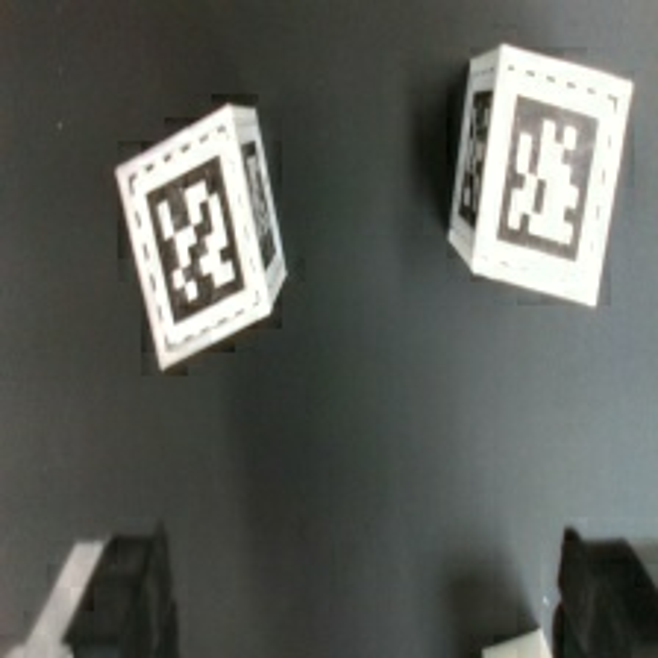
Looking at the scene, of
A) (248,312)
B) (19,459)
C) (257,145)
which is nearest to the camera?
(248,312)

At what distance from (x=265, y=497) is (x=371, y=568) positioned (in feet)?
0.128

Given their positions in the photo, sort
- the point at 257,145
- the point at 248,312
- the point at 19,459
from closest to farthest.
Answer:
the point at 248,312, the point at 257,145, the point at 19,459

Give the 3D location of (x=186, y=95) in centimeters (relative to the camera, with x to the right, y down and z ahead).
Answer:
(-4.5, -3.9, 14.2)

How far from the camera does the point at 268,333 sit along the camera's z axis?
0.494 feet

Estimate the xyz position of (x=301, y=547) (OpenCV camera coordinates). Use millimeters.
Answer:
(-11, 44, 160)

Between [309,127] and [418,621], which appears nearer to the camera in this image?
[309,127]

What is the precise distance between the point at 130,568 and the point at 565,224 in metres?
0.102

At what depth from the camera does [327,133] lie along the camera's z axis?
0.141 meters

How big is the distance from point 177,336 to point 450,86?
88 mm

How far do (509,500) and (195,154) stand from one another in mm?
115

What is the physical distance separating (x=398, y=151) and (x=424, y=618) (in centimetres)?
9.0

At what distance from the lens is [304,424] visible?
15.4cm

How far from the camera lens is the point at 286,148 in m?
0.142

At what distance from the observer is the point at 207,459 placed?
158 millimetres

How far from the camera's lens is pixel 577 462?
151 millimetres

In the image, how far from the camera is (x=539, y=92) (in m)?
0.109

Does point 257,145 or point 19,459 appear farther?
point 19,459

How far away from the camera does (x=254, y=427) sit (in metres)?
0.155

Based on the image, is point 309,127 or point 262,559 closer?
point 309,127

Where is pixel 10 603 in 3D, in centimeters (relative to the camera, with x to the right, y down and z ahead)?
(-11.8, 5.7, 16.8)

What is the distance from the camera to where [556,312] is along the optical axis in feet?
0.477

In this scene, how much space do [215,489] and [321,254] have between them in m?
0.059
